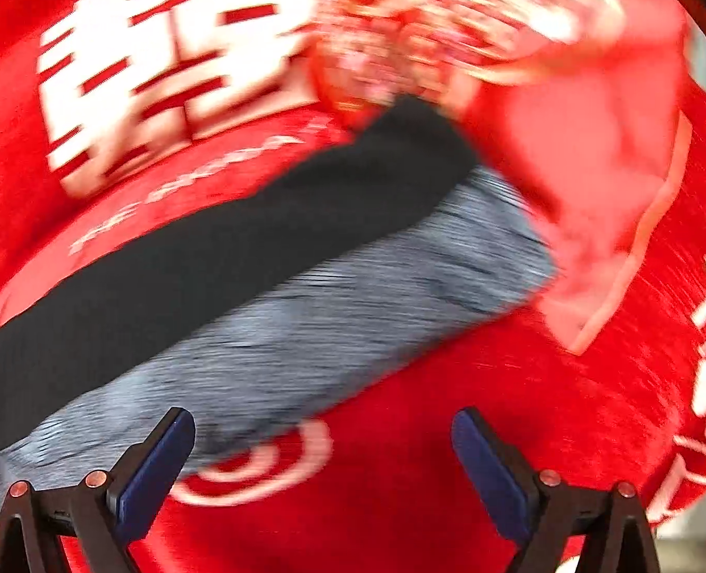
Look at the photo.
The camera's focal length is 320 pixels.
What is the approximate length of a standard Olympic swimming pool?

A standard Olympic swimming pool is 50 metres long.

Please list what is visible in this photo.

The photo shows a soft grey and black fabric item, red fabric with pale designs, and the fingers of a gripper.

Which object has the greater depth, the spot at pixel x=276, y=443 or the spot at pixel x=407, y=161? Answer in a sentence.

The spot at pixel x=407, y=161 is more distant.

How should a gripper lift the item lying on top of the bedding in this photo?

It should pinch a fold or edge of the soft fabric and lift slowly, taking care not to catch the material beneath.

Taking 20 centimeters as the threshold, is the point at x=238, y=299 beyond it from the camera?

No.

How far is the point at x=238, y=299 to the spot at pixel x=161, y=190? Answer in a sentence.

They're about 21.7 centimeters apart.

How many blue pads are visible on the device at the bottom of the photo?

Two blue pads

